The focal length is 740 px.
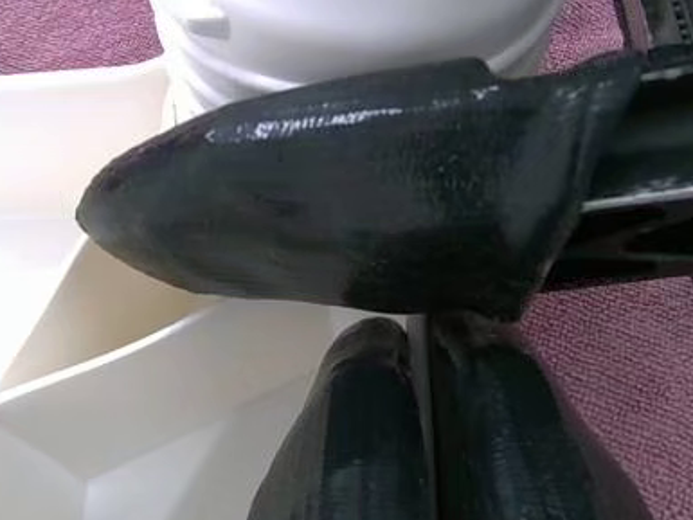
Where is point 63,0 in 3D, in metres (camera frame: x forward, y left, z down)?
(0.202, 0.077, -0.071)

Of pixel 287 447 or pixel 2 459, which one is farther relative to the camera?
pixel 2 459

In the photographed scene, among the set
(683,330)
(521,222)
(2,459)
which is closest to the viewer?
(521,222)

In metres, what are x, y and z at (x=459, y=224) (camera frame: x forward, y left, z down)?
(0.062, -0.010, -0.003)

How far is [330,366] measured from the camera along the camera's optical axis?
8.1cm

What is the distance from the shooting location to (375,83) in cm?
6.5

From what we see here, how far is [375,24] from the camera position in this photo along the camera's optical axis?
71 mm

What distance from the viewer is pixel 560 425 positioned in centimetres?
6.5

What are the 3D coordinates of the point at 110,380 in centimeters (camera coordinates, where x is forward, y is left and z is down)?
(10.8, 3.5, 1.8)

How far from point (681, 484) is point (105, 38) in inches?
6.58

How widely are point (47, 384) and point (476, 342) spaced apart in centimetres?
6.4

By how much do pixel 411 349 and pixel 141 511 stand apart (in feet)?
0.22

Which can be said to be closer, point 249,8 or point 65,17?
point 249,8

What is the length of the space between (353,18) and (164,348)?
5.7 cm

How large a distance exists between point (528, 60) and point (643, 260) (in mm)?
25

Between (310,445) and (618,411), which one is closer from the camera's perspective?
(310,445)

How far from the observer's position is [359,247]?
0.07 m

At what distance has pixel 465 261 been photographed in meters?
0.07

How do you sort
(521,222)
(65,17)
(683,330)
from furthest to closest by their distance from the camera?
(65,17) > (683,330) > (521,222)

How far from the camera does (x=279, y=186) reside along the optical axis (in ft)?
0.22

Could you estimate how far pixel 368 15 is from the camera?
71mm

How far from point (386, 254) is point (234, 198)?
16 mm

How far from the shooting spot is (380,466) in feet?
0.21
